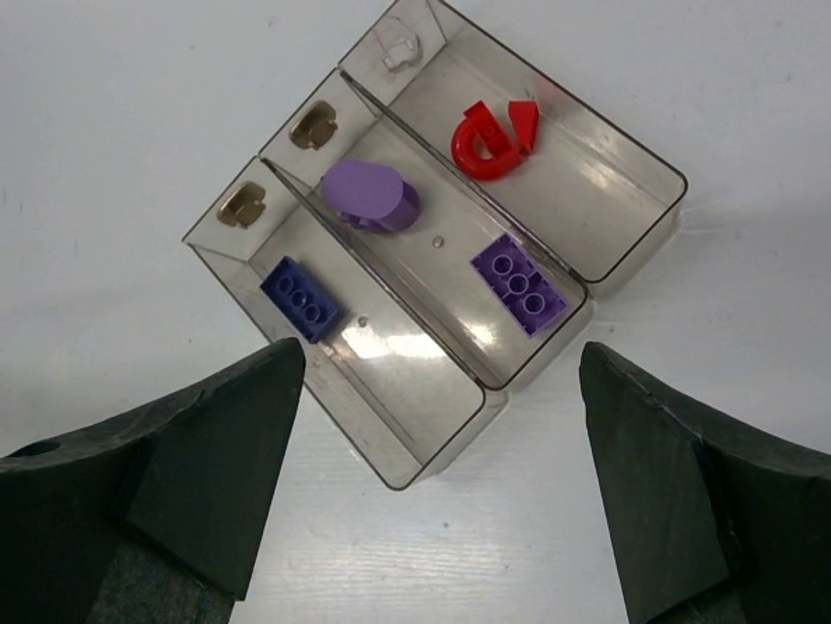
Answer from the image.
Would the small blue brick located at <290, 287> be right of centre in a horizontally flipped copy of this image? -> yes
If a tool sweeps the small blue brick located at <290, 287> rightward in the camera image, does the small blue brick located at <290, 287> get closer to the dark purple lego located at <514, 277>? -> yes
